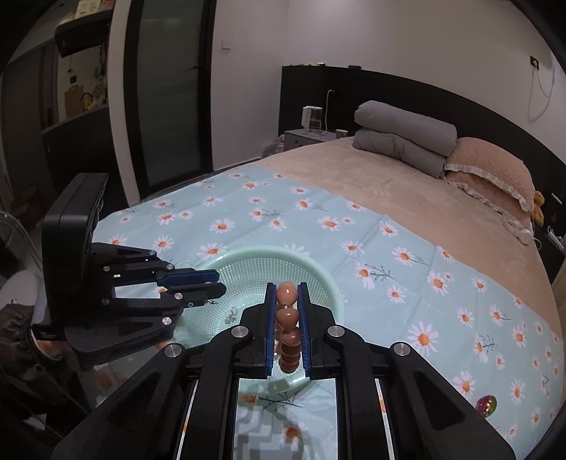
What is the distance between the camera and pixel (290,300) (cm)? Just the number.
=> 11.1
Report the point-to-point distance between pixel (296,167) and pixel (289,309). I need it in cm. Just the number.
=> 78.1
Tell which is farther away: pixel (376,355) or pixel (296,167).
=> pixel (296,167)
